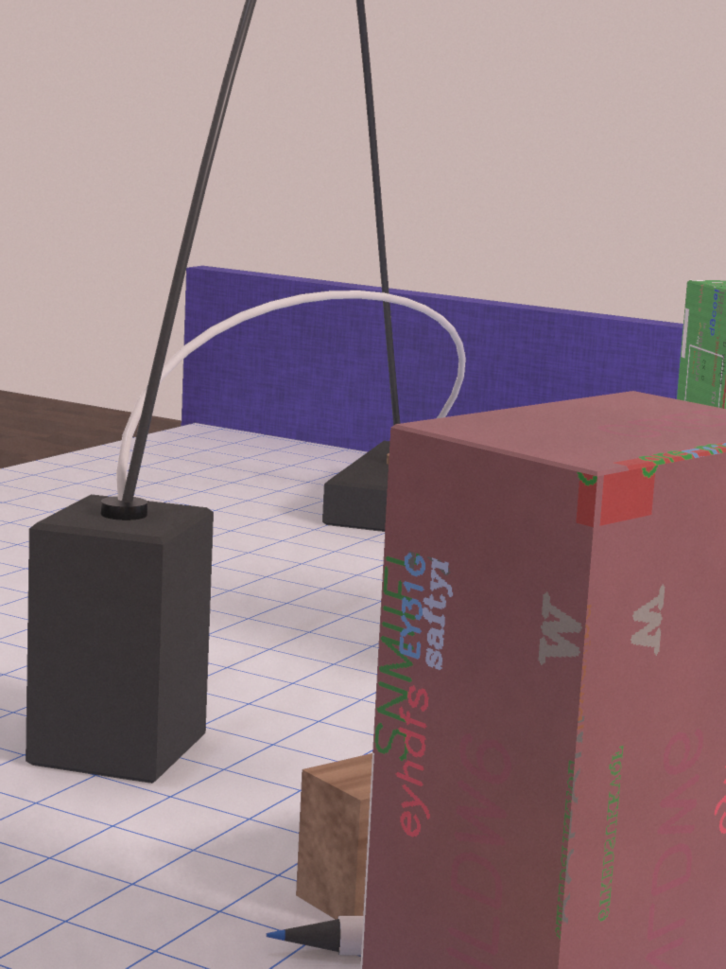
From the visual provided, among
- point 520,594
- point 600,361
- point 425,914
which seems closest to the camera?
point 520,594

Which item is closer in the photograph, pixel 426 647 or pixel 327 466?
pixel 426 647

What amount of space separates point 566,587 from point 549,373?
803 millimetres

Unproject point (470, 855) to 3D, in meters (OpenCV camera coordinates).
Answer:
(0.025, 0.085, 0.447)

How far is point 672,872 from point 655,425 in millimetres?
106

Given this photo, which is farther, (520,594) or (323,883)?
(323,883)

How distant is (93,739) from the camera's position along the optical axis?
2.282 feet

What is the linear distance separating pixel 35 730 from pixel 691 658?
323 millimetres

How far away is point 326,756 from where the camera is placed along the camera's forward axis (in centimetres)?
73.1

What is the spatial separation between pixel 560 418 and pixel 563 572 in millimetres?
60

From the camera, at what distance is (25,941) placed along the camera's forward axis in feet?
1.868

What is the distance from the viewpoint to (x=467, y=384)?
1.242 metres

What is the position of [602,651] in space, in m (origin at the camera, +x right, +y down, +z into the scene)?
(0.052, 0.036, 0.421)

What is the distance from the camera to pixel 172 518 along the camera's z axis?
27.68 inches

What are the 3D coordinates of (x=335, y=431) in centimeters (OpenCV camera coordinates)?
(-1.9, -3.5, 129.8)

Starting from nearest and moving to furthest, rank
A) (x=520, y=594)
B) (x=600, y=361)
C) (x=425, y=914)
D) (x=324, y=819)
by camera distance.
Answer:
(x=520, y=594) < (x=425, y=914) < (x=324, y=819) < (x=600, y=361)

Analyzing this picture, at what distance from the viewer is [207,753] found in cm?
72.7

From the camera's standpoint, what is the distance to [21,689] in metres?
0.787

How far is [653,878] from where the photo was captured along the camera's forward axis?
453 millimetres

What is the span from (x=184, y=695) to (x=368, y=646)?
169 mm

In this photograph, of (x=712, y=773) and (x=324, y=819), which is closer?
(x=712, y=773)

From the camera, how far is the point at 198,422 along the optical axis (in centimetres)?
135.4

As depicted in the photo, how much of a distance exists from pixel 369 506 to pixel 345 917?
1.695 ft
